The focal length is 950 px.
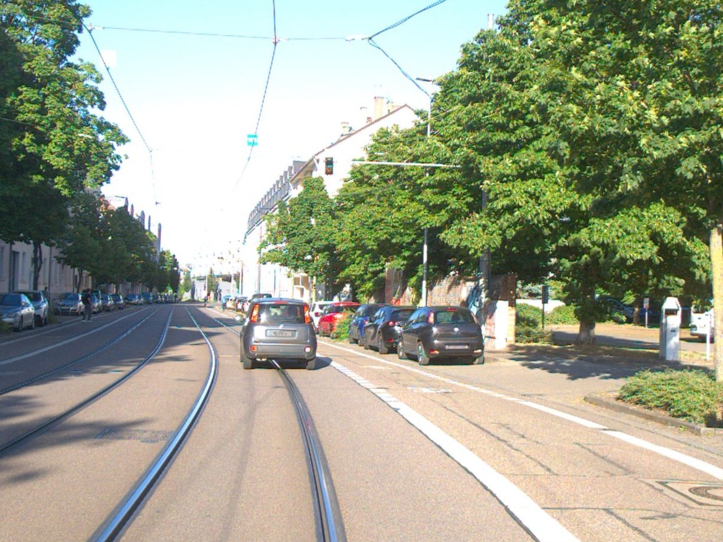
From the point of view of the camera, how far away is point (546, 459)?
30.3 feet

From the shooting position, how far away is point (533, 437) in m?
10.9

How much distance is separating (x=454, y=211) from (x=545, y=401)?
18767 millimetres

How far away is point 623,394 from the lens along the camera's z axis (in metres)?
15.1

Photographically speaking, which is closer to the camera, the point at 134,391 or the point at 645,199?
the point at 645,199

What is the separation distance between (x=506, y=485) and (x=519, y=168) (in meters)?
18.8

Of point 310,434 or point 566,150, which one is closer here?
point 310,434

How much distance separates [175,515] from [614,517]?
10.3ft

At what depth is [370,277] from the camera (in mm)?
51862

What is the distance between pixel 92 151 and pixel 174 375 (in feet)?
56.0

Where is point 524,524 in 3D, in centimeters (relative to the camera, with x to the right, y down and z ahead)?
(112, 166, 654)

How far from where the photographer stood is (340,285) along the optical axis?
2475 inches

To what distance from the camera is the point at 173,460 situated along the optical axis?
9.20m

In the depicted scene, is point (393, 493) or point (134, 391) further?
point (134, 391)

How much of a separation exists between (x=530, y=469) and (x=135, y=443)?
13.3 feet

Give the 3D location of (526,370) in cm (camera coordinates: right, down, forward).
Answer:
(382, 220, 2206)

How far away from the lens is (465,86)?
27911mm

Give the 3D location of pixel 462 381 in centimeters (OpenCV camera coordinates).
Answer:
(207, 217, 1951)

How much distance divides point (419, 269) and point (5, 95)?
59.2 ft

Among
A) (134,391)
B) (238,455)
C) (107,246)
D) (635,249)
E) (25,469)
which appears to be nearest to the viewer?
(25,469)

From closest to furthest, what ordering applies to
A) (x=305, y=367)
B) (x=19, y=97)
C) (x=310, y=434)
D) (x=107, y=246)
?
(x=310, y=434) < (x=305, y=367) < (x=19, y=97) < (x=107, y=246)

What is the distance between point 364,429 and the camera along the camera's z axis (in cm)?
1129

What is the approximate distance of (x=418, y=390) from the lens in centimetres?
1650
